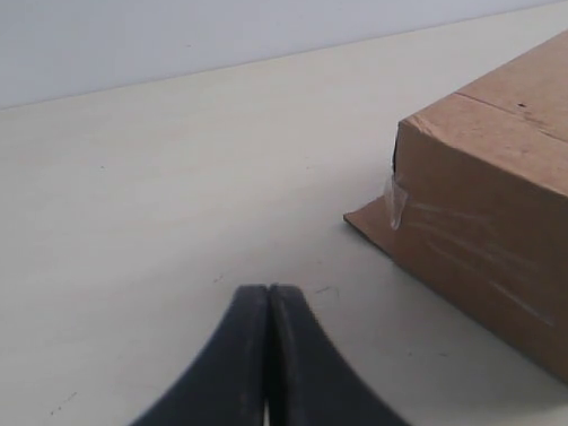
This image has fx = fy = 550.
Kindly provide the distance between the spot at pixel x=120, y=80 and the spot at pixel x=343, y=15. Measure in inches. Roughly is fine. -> about 11 inches
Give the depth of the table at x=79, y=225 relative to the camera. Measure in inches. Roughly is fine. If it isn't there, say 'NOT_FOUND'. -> about 18 inches
